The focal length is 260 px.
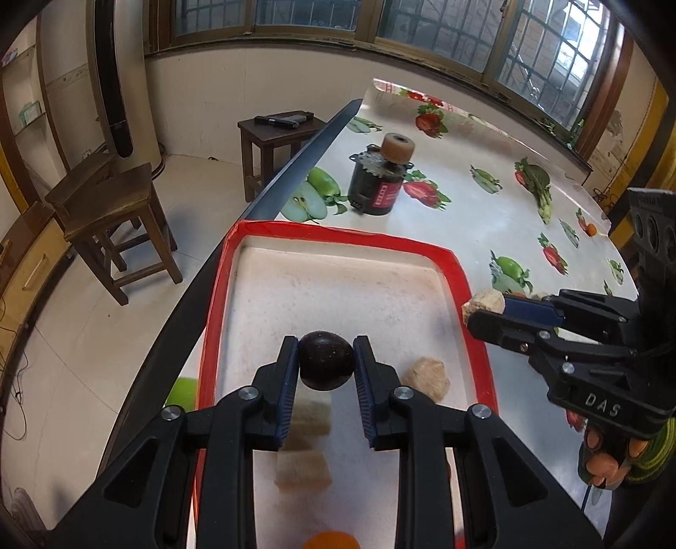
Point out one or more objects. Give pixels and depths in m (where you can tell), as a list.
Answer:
- dark purple round fruit [326,360]: 0.112 m
- red-rimmed white tray [338,237]: 0.216 m
- orange [332,541]

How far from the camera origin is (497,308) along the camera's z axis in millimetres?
135

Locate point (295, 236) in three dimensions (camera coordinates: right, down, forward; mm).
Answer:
(-25, -33, 213)

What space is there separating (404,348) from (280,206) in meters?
0.177

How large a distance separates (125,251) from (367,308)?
54.30 inches

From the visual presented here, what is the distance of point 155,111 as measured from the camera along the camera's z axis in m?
1.289

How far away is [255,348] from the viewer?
0.571ft

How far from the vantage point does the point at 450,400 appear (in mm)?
177

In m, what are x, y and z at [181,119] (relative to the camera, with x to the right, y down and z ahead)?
(-0.986, -1.082, 1.344)

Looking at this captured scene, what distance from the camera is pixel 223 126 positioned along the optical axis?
4.480ft

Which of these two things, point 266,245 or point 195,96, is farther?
point 195,96

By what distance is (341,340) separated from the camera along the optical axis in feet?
0.397

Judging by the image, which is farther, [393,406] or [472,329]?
[472,329]

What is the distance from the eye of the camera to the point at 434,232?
293 mm

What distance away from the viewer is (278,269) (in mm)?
213

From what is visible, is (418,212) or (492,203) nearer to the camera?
(418,212)

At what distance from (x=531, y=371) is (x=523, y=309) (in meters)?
0.143

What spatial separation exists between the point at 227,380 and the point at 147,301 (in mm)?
1067
